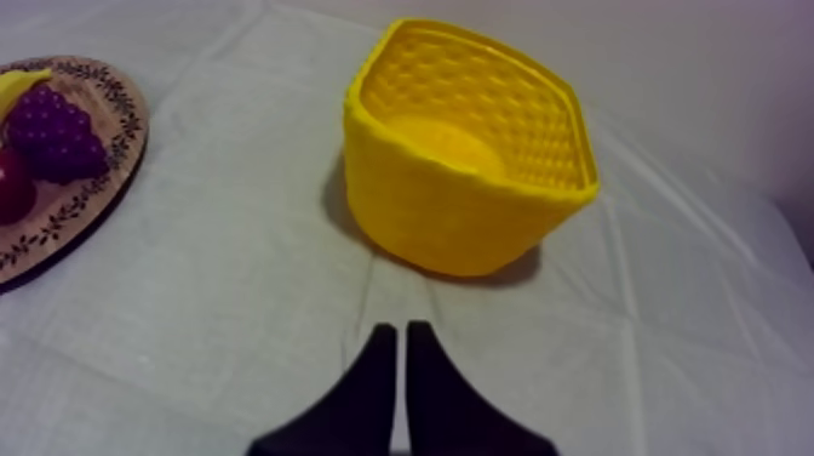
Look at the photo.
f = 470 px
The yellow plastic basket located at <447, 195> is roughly 15.9 centimetres across.
